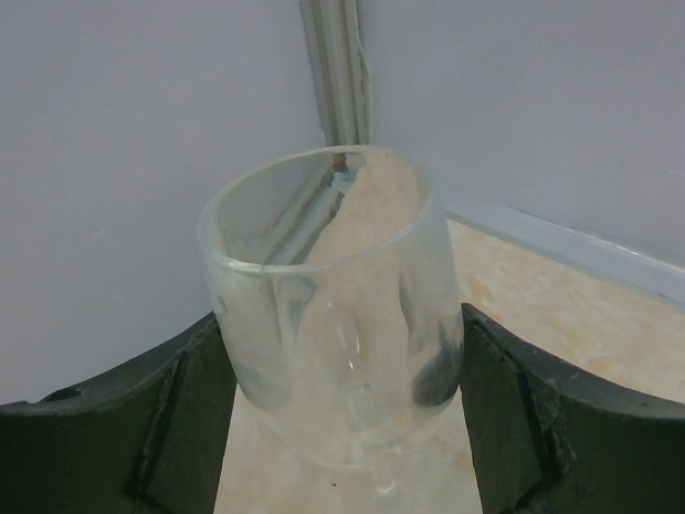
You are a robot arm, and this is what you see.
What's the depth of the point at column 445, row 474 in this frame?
About 10.5 in.

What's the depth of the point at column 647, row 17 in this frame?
About 9.5 in.

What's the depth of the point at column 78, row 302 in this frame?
About 11.1 in.

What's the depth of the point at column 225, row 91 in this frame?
About 12.2 in.

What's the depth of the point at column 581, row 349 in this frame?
About 12.2 in.

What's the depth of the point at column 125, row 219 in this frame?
About 11.3 in.

